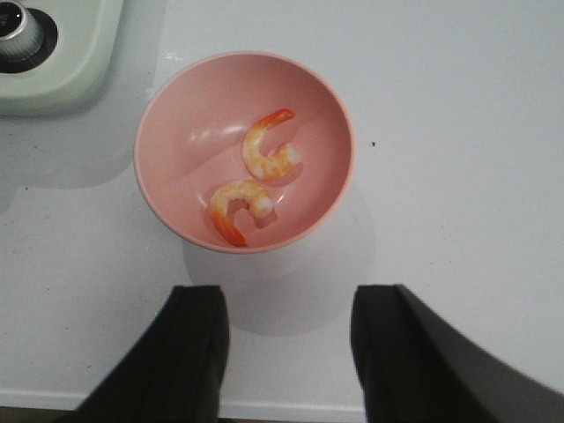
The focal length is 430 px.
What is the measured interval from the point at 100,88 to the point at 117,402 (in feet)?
1.050

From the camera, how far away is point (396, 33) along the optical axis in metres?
0.365

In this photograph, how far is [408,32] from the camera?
365 millimetres

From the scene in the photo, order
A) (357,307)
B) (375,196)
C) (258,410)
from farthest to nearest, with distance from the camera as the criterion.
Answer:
(375,196)
(258,410)
(357,307)

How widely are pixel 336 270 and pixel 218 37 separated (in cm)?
21.5

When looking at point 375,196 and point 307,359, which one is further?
point 375,196

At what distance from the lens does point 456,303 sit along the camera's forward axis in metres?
0.295

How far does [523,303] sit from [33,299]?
0.331 m

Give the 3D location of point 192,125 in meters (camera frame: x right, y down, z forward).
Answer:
(-0.061, -0.053, 0.303)

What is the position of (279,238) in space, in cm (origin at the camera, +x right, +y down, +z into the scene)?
(0.0, 2.3, 27.5)

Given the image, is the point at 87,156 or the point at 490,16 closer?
the point at 87,156

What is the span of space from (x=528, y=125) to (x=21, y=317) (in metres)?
0.391

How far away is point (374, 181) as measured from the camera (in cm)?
32.2

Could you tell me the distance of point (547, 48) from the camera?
36.1 centimetres

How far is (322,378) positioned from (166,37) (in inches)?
11.38

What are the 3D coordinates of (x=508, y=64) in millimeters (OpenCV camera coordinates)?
(186, -111, 356)

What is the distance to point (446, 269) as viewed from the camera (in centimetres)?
30.2

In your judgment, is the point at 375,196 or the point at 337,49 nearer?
the point at 375,196

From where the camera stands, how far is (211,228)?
28.8 cm

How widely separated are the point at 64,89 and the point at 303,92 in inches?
6.13

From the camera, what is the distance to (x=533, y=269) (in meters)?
0.303

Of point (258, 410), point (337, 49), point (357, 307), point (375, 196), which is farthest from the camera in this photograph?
point (337, 49)

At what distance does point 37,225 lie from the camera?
311 mm
